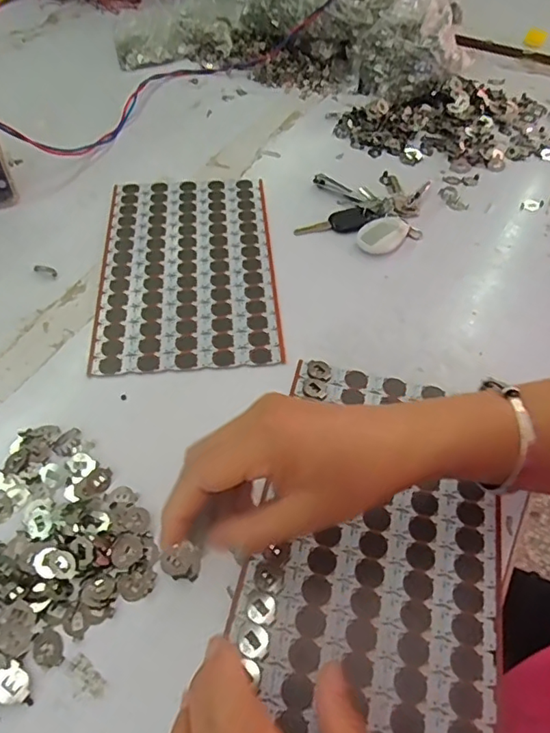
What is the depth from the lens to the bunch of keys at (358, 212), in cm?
54.0
